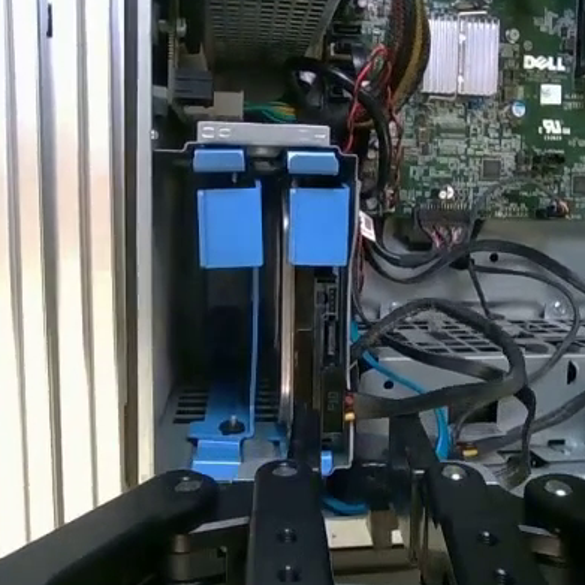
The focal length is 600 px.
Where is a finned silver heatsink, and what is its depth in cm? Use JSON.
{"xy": [464, 41], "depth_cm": 33.3}
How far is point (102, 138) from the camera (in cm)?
34.1
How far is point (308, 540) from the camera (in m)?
0.094
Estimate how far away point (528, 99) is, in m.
0.347
